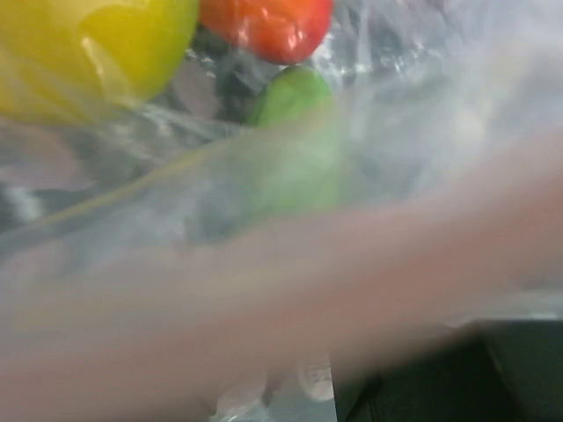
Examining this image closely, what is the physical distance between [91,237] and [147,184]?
28 mm

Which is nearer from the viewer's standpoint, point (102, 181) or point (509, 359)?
point (509, 359)

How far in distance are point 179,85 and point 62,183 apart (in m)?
0.06

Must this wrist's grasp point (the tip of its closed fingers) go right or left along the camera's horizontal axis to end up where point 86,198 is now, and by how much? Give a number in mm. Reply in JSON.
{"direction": "left", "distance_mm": 65}

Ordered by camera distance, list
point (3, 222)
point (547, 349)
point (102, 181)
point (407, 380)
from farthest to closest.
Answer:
point (102, 181) > point (3, 222) > point (407, 380) > point (547, 349)

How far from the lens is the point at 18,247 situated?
101mm

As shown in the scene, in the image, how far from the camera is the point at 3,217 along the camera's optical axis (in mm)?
99

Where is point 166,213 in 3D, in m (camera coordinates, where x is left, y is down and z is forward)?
(0.046, 0.000, 0.136)

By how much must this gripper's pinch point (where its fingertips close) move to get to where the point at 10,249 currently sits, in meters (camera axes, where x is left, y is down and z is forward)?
(0.078, -0.009, -0.050)

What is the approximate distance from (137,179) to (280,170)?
0.233 feet

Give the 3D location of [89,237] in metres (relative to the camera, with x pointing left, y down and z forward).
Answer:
(0.066, 0.008, 0.115)

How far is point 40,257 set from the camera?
10.5 cm

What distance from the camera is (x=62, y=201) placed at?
0.362 ft

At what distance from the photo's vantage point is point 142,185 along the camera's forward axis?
0.13 m

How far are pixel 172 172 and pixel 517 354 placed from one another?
0.13m

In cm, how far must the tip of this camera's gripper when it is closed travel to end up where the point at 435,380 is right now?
10.1

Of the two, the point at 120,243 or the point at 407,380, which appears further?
the point at 120,243

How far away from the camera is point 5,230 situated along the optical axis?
0.325 feet

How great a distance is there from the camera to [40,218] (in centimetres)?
10.6

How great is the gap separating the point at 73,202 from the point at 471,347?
0.12 metres

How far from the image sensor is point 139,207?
0.13 metres

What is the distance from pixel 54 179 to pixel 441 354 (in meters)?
0.12

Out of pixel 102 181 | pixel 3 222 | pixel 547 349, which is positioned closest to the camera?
pixel 547 349

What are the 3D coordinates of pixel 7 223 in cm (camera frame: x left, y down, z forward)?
(8.1, 0.3, 9.9)

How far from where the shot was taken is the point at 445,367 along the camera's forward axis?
0.05 m

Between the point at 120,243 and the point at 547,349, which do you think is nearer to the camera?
the point at 547,349
